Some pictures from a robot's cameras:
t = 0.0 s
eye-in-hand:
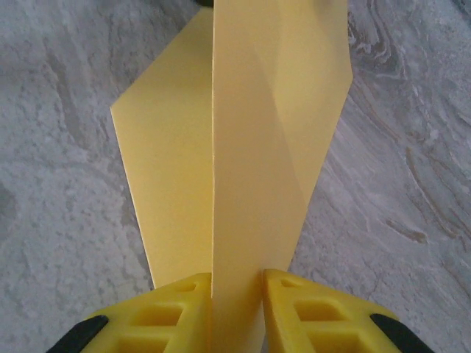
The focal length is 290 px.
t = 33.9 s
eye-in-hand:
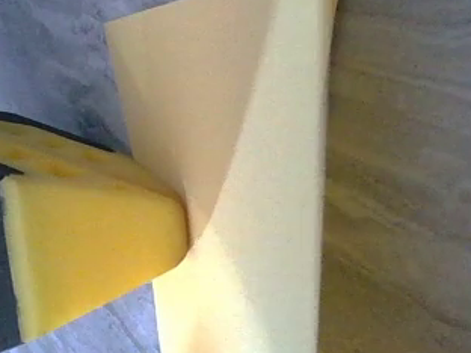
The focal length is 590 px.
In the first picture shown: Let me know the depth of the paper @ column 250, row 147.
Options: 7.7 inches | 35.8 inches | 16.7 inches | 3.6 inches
3.6 inches

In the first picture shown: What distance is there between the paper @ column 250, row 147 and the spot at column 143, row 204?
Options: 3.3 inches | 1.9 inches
1.9 inches

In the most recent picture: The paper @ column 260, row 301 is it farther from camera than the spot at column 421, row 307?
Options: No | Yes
Yes

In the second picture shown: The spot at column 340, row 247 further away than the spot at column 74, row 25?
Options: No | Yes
No

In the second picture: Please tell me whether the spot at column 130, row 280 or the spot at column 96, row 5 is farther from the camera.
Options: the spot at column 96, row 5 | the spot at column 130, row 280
the spot at column 96, row 5

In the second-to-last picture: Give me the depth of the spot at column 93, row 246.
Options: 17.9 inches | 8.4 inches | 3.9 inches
3.9 inches

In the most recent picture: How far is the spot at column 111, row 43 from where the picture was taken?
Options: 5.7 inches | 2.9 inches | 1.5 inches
5.7 inches

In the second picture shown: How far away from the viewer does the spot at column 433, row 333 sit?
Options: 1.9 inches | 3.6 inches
3.6 inches

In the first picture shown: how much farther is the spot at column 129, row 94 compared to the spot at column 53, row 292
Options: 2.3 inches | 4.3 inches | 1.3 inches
1.3 inches

